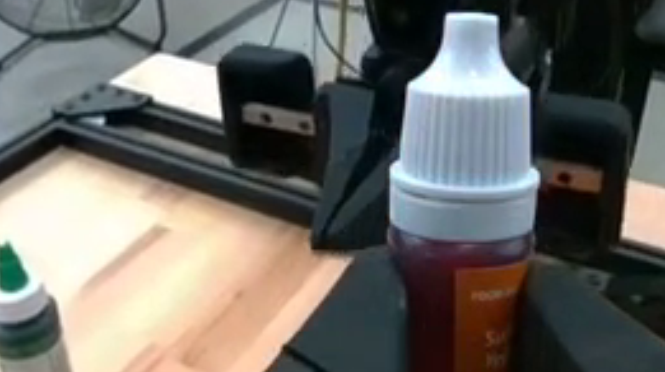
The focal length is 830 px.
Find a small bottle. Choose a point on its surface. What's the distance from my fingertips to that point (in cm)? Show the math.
Where the fingertips would meet: pixel (468, 289), depth ≈ 11.0 cm
Small bottle: pixel (462, 171), depth ≈ 9.2 cm
Forward = object depth - fingertip depth = 9.2 - 11.0 = -1.8 cm
Right of the fingertips ≈ -0.2 cm
Down from the fingertips ≈ -1.6 cm
Distance = √(forward² + right² + down²) = √((-1.8)² + (-0.2)² + (-1.6)²) = 2.4 cm
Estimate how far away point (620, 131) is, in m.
0.319
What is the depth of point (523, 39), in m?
0.409
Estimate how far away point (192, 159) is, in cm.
66.5
